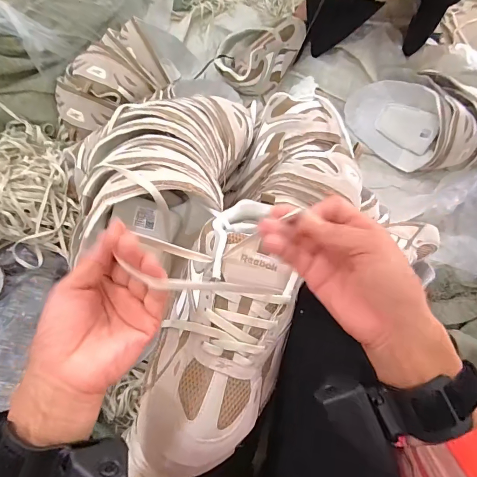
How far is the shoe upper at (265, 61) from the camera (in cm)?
96.8
